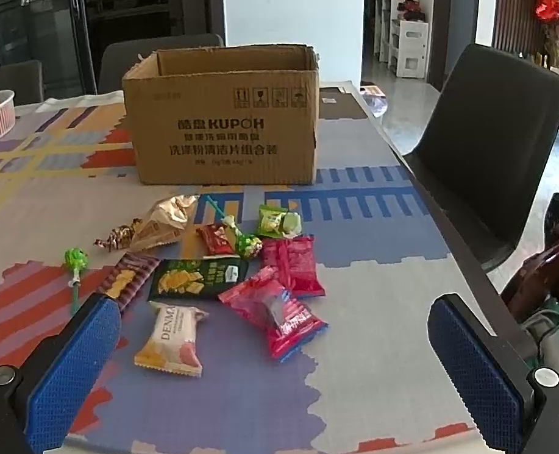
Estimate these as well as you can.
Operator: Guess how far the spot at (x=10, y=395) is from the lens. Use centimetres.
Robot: 5.8 centimetres
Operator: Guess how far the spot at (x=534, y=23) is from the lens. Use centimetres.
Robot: 191.9 centimetres
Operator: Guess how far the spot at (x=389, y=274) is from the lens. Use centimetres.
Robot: 34.9 centimetres
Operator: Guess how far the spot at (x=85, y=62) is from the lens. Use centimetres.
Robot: 159.2 centimetres
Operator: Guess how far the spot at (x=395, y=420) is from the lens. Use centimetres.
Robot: 22.9 centimetres
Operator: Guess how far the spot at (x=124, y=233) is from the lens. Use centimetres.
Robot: 37.9 centimetres
